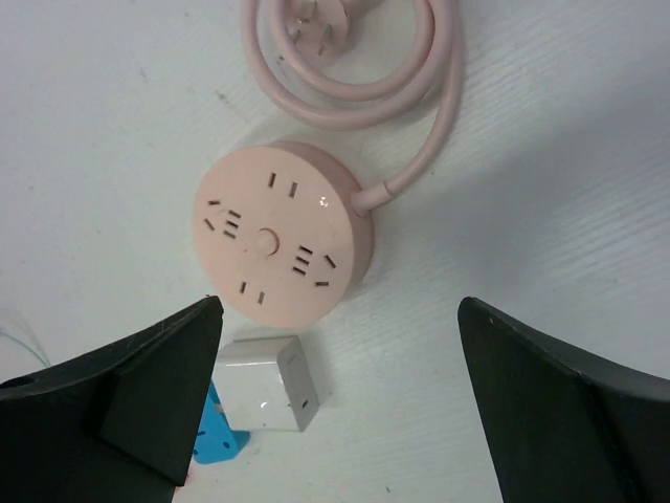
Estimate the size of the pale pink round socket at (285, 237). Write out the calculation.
Physical span ~ 9.5 cm
Opposite edges: (251, 147), (316, 320)
Span in the image = sqrt((316 - 251)**2 + (320 - 147)**2) = 185 px
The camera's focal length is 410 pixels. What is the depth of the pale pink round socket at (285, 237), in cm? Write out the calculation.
Depth = focal length * physical span / span in the image = 410 * 9.5 / 185 = 21.1 cm
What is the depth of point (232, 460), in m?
0.324
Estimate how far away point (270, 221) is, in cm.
21.4
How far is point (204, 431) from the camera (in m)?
0.302
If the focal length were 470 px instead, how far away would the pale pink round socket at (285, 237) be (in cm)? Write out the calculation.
Depth = focal length * physical span / span in the image = 470 * 9.5 / 185 = 24.1 cm
